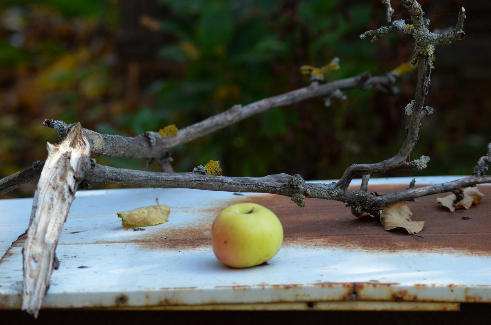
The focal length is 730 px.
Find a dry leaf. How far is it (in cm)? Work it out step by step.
Pixel: (145, 216)
Edges: (121, 219), (170, 212)
Span in pixels = sqrt((170 - 121)^2 + (219 - 212)^2) = 49 px
Real span ≈ 5.6 cm
Depth = focal length * real span / span in pixels = 730 * 5.6 / 49 = 83.4 cm
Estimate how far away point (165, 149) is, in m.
0.994
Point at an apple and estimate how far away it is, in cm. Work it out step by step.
Pixel: (246, 235)
Edges: (211, 242), (282, 227)
Span in pixels = sqrt((282 - 211)^2 + (242 - 227)^2) = 73 px
Real span ≈ 6.7 cm
Depth = focal length * real span / span in pixels = 730 * 6.7 / 73 = 67.0 cm
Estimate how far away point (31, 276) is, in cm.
63.4
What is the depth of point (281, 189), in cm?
76.6
